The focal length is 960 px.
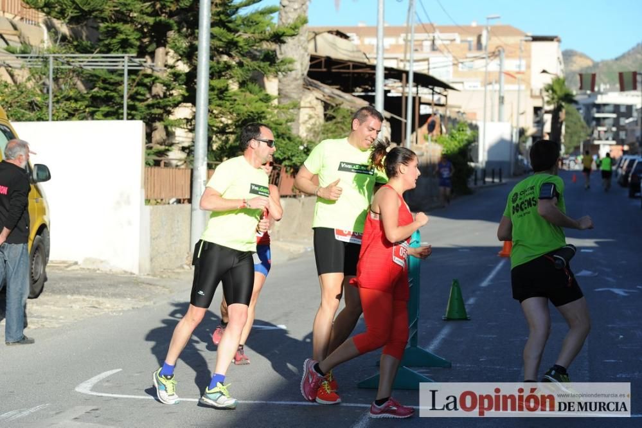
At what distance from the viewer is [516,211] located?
6847 mm

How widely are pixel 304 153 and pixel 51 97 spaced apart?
7464 millimetres

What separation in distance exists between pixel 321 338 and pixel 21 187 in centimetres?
369

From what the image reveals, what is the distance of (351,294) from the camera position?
6.91 metres

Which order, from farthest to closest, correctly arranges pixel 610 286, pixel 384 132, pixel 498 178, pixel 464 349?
pixel 498 178 > pixel 384 132 > pixel 610 286 > pixel 464 349

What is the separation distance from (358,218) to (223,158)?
1369 centimetres

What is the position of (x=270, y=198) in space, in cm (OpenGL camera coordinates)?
(-38, 11, -718)

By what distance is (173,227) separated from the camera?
16.1 m

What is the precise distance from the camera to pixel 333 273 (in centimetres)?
697

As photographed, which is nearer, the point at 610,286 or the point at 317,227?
the point at 317,227

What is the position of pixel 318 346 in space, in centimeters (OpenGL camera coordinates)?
(-2, -96, -697)

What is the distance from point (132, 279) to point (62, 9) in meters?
7.03

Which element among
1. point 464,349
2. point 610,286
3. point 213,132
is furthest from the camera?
point 213,132

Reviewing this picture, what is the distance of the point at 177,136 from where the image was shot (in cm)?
2230

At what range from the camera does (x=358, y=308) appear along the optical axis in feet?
22.8

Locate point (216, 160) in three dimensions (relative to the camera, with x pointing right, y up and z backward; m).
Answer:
(-2.23, 1.14, -20.45)

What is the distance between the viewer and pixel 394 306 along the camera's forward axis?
21.1ft

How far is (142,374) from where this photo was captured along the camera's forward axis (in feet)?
26.0

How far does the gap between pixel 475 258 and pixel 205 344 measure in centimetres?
924

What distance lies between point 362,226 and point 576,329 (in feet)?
5.48

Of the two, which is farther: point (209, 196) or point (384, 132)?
point (384, 132)

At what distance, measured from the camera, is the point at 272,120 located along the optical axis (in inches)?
807

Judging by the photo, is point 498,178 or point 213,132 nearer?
point 213,132
